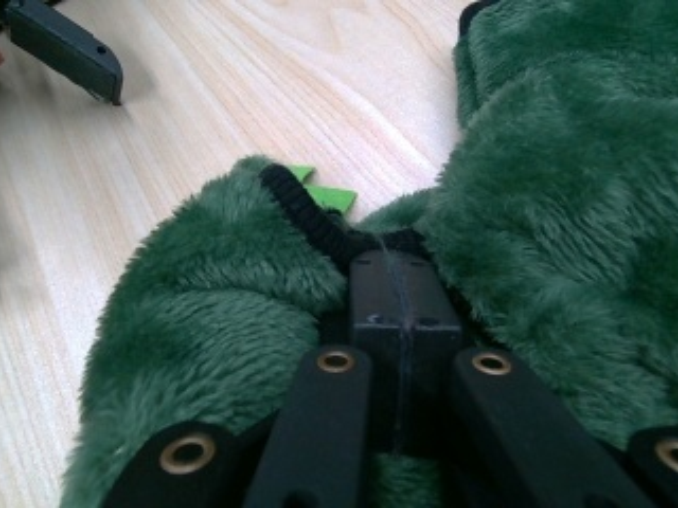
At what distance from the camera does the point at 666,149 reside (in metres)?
0.083

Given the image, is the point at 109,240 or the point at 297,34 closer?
the point at 109,240

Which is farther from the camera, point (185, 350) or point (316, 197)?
point (316, 197)

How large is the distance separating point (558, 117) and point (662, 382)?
54 mm

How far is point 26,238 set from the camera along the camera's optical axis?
16.2cm

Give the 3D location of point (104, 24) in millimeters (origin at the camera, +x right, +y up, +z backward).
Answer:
(-111, 109, -217)

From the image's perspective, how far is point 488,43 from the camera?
0.130 meters

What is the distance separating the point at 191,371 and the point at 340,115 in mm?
112

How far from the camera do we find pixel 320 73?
174 mm

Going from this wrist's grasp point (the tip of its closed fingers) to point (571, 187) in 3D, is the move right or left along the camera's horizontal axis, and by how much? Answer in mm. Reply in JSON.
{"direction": "right", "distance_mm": 36}

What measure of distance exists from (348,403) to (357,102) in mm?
127

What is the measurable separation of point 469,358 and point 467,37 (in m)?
0.113

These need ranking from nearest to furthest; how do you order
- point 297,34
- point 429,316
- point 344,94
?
1. point 429,316
2. point 344,94
3. point 297,34

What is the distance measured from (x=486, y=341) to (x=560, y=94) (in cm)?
5.8

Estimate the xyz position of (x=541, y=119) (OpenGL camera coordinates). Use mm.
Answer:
(42, 28, -96)

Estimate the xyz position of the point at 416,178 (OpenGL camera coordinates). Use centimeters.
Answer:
(2.4, 2.3, -14.4)

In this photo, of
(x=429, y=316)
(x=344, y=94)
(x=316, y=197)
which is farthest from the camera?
(x=344, y=94)

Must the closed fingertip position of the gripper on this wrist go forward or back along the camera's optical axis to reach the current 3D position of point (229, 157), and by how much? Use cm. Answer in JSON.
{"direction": "forward", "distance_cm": 5.0}

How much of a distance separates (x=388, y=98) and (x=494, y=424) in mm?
130

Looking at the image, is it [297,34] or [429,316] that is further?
[297,34]

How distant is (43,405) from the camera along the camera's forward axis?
130mm

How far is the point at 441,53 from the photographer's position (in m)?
0.168

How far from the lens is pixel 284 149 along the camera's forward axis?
0.159 meters

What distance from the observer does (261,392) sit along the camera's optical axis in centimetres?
7.4

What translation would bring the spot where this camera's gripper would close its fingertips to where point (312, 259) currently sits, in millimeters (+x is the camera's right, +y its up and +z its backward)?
(-15, 5, 19)

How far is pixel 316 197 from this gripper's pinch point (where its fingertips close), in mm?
43

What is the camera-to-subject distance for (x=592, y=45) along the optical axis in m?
0.113
